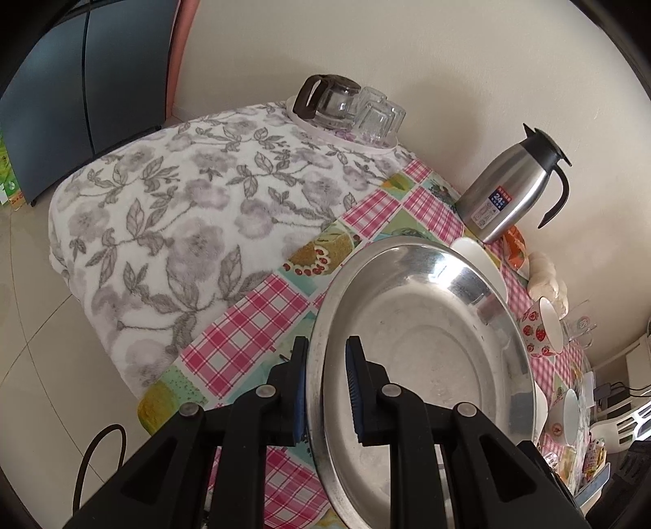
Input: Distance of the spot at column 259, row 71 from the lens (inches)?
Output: 24.6 inches
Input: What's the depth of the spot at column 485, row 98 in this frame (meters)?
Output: 0.372 meters
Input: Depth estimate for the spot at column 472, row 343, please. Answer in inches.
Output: 7.4 inches
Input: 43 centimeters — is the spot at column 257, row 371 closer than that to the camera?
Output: Yes
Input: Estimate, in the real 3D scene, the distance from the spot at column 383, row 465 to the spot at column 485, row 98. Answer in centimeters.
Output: 68.1 centimeters
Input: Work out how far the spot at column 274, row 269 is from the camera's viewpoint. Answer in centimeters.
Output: 24.5 centimeters
